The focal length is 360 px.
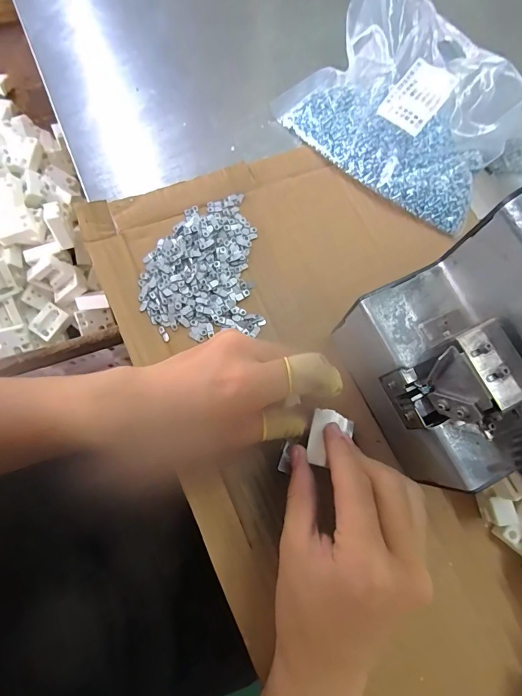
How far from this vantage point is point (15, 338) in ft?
1.24

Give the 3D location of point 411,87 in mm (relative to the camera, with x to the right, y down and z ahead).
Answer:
(121, -209, 299)

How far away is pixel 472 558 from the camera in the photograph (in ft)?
0.85

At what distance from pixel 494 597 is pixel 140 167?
0.44m

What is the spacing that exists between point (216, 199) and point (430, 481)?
0.27 meters

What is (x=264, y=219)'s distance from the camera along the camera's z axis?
31.6cm

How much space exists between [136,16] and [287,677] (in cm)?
54.7

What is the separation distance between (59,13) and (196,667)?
0.70 metres

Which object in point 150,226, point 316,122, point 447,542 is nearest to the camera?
point 447,542

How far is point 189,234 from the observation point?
0.30 m

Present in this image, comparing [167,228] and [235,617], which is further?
[167,228]

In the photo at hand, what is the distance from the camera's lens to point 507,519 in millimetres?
239

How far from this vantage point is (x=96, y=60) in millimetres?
360

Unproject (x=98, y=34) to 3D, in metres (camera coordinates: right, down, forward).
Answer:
(-0.158, -0.306, 0.368)

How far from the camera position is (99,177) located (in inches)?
12.92

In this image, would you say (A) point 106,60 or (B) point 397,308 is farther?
(A) point 106,60

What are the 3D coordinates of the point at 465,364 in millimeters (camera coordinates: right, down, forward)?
(108, 9, 191)

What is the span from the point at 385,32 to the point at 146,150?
23.1 centimetres

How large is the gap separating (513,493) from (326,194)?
27.3 centimetres

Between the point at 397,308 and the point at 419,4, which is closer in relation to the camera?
the point at 397,308

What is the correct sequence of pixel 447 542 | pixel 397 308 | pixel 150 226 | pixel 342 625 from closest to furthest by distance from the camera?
pixel 342 625 → pixel 397 308 → pixel 447 542 → pixel 150 226

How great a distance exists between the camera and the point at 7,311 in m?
0.39

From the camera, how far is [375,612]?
16.5 centimetres
